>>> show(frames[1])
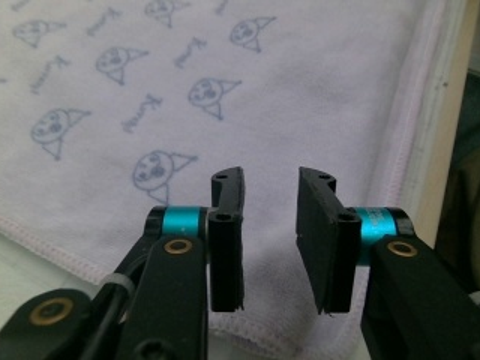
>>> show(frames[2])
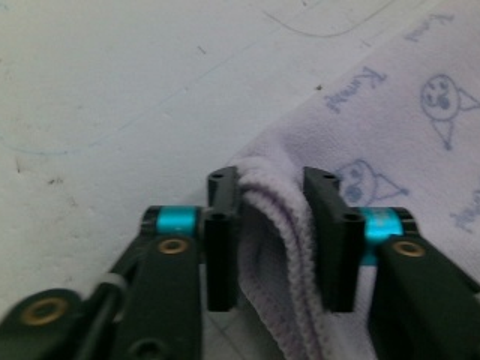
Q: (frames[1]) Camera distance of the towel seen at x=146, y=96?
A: Approximately 177 mm.
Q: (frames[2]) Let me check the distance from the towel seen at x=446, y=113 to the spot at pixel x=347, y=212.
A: roughly 85 mm
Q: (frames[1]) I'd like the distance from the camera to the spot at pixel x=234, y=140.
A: Close to 164 mm.
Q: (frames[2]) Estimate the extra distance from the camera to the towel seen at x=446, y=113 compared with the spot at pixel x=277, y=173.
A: Estimated 31 mm.
